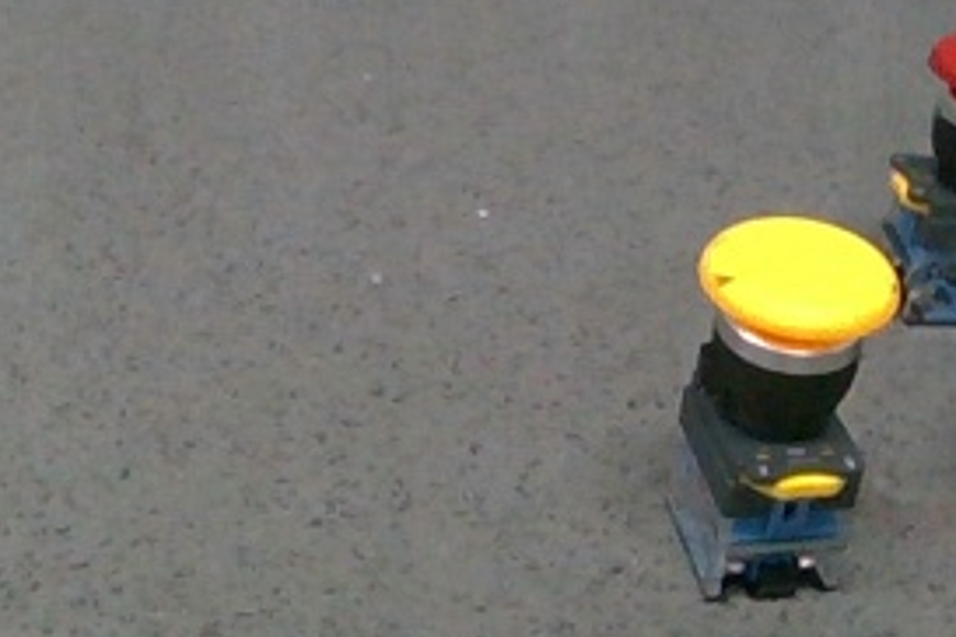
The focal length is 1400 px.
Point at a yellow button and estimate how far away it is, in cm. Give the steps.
Location: (803, 281)
Edge pixels: (702, 283), (898, 283)
Span in the image = 898 - 702 = 196 px
Real span ≈ 3.9 cm
Depth = focal length * real span / span in the image = 1400 * 3.9 / 196 = 27.9 cm
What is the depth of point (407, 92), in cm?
51.3
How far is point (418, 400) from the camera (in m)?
0.35
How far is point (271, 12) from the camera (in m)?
0.58
